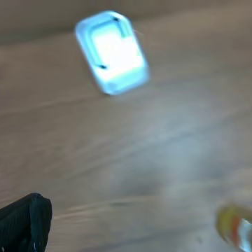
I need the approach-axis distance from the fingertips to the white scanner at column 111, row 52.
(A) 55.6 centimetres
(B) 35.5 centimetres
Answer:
B
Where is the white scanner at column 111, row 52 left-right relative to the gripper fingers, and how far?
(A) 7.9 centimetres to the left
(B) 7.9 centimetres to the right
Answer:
A
